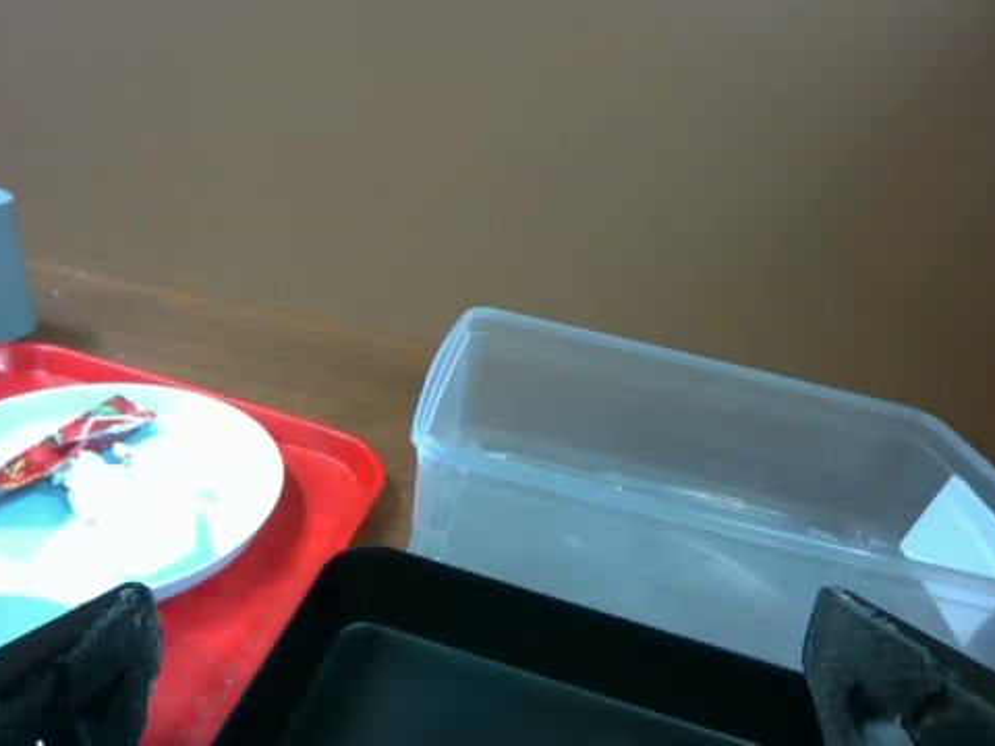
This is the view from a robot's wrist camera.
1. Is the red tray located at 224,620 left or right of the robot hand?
It's left for the red tray located at 224,620.
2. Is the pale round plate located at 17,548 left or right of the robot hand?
It's left for the pale round plate located at 17,548.
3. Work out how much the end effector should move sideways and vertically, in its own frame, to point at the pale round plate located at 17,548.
In gripper coordinates, pointing the fingers straight at the pale round plate located at 17,548 calls for a shift of 21.9 cm to the left and 13.4 cm down.
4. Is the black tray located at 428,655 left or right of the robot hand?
It's left for the black tray located at 428,655.
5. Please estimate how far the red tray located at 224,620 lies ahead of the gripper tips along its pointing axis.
Approximately 15.9 cm.
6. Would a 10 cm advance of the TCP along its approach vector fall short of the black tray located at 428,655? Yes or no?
yes
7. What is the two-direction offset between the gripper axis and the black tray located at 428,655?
Aligning the claw with the black tray located at 428,655 in gripper coordinates takes 2.6 cm to the left and 17.8 cm down.
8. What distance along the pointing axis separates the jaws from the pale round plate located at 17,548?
Estimated 17.6 cm.
